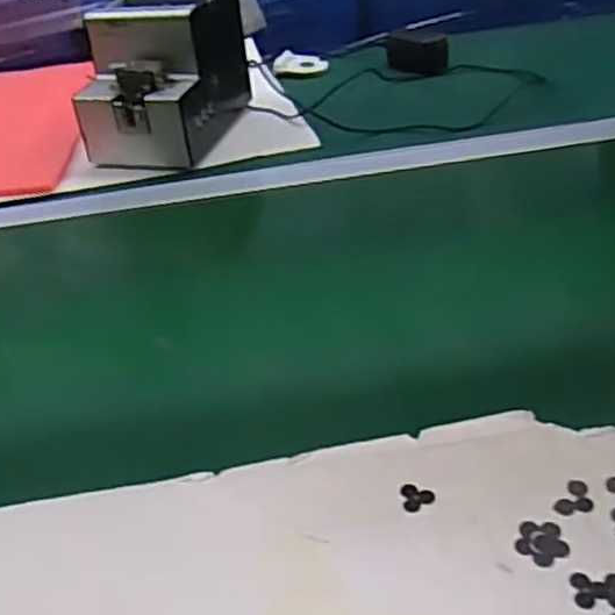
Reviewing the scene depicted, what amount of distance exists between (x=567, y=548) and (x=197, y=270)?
1.029 meters

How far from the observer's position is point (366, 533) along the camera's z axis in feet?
1.394

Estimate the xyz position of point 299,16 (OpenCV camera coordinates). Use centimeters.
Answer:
(-1.3, -42.9, 116.9)

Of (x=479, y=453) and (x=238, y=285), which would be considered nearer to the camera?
(x=479, y=453)

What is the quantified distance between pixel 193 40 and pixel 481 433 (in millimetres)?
523

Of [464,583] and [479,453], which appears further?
[479,453]

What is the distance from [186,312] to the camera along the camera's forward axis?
138.1 centimetres

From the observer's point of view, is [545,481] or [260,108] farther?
[260,108]

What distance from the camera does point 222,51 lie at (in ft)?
2.838

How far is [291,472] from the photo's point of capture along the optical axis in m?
0.455

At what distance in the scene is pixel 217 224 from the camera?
1.346 metres

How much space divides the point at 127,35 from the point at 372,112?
27.4 cm

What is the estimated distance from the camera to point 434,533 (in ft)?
1.381

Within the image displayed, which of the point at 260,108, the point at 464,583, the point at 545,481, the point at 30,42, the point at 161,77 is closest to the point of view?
the point at 464,583

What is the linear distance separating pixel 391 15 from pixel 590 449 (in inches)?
35.68

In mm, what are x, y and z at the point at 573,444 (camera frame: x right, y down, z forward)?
(153, 79, 458)

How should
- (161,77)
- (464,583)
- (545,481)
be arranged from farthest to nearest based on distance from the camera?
(161,77) → (545,481) → (464,583)

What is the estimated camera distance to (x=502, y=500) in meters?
0.432

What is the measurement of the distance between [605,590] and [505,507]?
6.3cm

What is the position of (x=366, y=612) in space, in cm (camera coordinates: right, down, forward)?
(3.0, 15.3, 39.2)

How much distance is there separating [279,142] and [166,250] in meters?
0.544

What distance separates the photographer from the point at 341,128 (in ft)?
2.822

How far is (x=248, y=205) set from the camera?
4.387 feet
